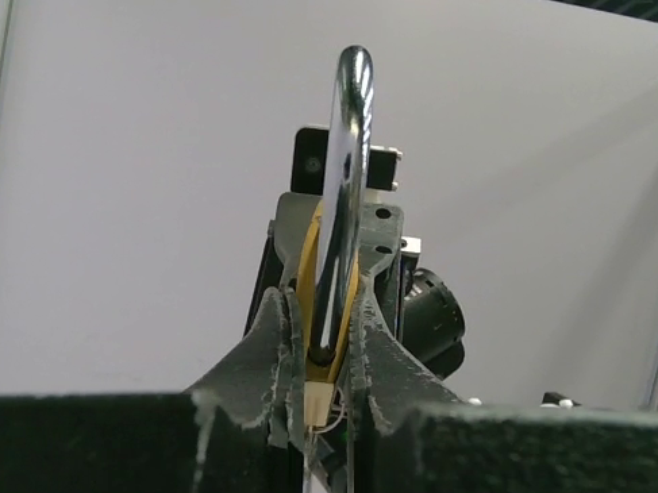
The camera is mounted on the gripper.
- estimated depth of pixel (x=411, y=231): 0.740 meters
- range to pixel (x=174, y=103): 0.731 meters
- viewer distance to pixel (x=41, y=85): 0.731 meters
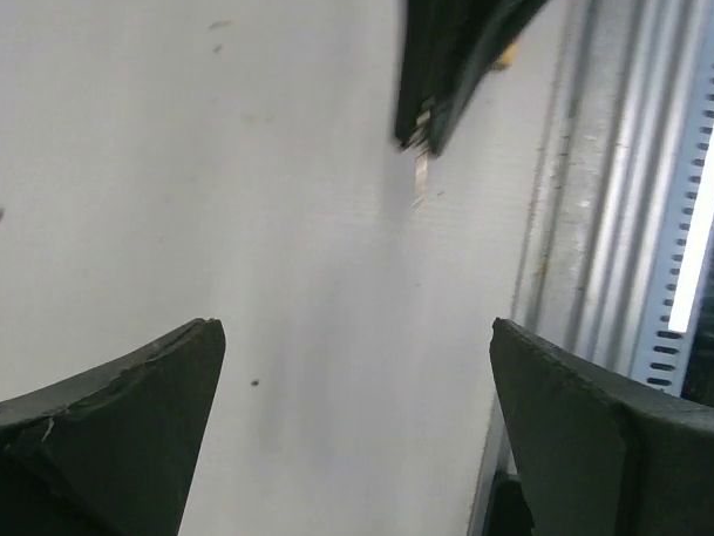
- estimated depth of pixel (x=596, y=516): 0.082 meters
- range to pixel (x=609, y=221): 0.316 meters
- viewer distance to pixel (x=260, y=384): 0.329 meters
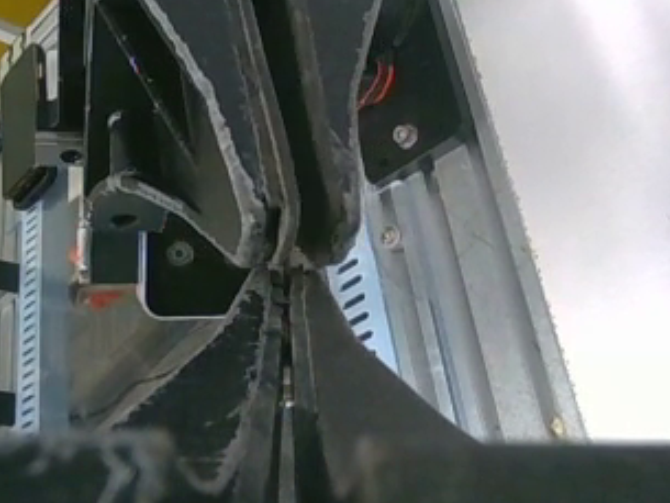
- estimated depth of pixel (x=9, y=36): 2.325 meters
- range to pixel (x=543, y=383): 0.389 meters
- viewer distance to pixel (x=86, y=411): 0.680 meters
